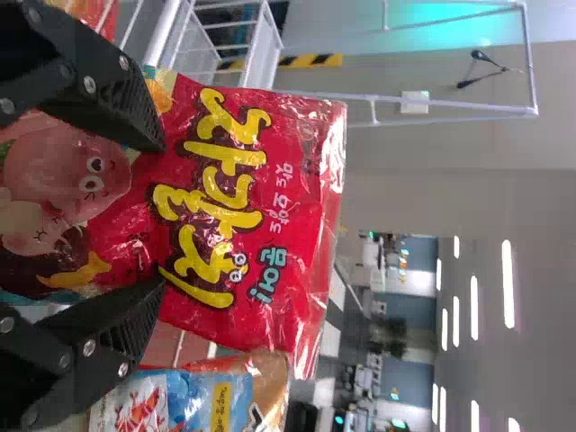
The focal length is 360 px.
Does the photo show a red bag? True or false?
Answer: true
